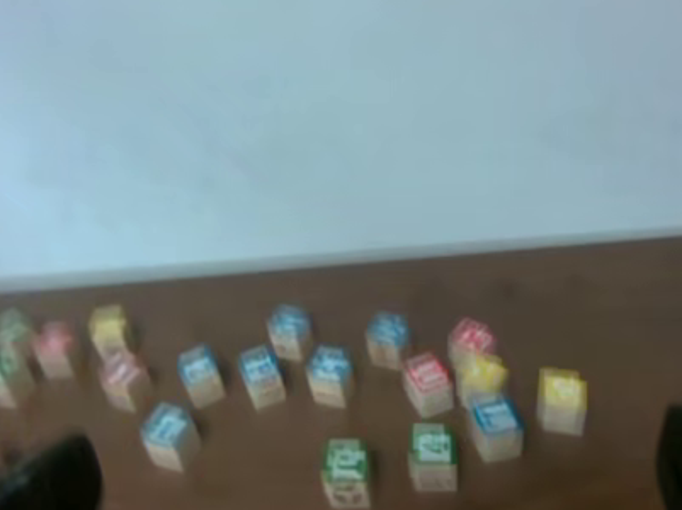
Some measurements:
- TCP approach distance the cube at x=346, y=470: 0.22 metres
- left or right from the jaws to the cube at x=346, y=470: Left
